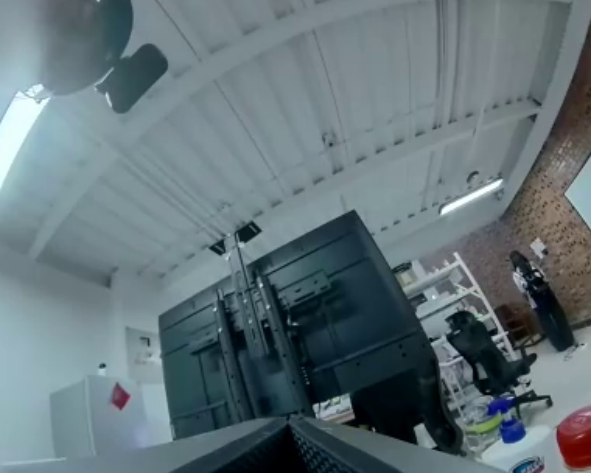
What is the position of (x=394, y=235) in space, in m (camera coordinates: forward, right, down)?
(4.382, 1.875, -0.067)

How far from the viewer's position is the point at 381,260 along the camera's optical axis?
3.389 ft

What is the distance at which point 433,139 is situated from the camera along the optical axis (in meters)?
2.845

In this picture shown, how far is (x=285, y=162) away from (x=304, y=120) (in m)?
0.493

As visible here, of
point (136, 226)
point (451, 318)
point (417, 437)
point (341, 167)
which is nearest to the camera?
point (417, 437)

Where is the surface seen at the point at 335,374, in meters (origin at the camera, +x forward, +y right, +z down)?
(0.792, 0.158, 0.521)

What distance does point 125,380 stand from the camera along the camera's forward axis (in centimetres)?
145.5

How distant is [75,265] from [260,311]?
288.1 centimetres

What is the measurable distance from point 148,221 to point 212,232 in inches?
31.62

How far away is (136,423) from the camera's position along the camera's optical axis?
126.8 centimetres

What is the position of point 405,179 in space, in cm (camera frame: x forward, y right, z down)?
(351.9, 165.4, -91.9)

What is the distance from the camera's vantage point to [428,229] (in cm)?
465.3

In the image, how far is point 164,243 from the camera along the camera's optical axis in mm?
2797

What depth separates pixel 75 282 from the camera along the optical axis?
2.126m

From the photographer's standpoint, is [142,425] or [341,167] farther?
[341,167]

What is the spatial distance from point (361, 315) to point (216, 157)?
2.047m

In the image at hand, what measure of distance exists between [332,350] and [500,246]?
229.83 inches

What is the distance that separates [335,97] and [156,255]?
2.779 m

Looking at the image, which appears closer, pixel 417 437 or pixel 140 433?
pixel 417 437

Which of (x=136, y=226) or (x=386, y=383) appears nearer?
(x=386, y=383)

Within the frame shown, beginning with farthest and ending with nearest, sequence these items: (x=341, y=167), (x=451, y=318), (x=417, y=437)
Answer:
(x=341, y=167) > (x=451, y=318) > (x=417, y=437)

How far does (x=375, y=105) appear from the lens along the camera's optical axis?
95.19 inches

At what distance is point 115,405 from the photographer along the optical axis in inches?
48.24
